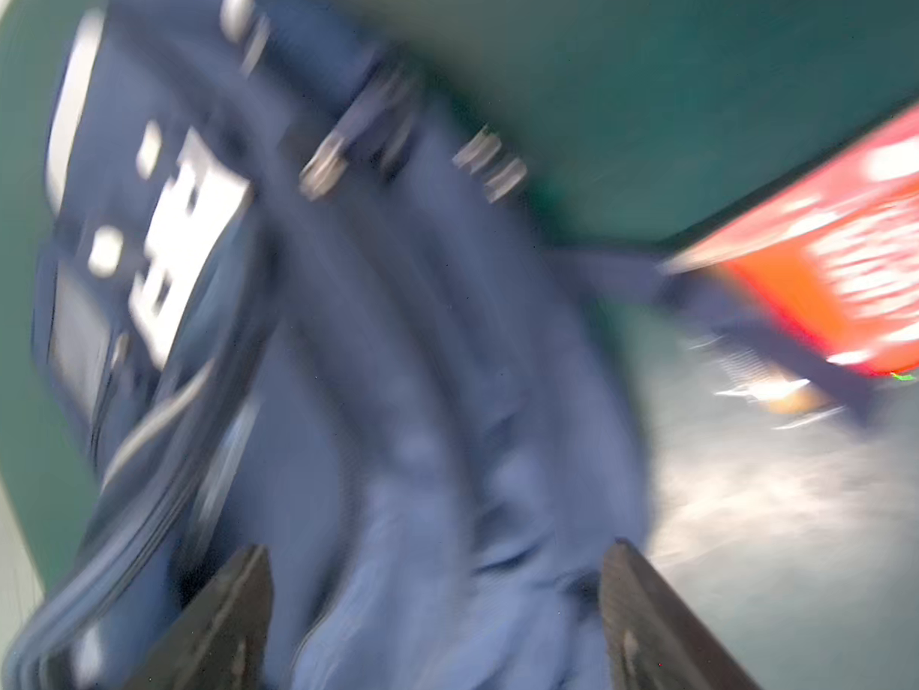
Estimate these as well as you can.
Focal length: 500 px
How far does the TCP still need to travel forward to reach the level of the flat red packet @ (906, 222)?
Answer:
About 0.115m
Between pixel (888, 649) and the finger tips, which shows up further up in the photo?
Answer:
The finger tips
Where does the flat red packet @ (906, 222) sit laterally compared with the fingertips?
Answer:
0.182m right
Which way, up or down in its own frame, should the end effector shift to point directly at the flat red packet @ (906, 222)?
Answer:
Up
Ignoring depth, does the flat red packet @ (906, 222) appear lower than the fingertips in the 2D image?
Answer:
No
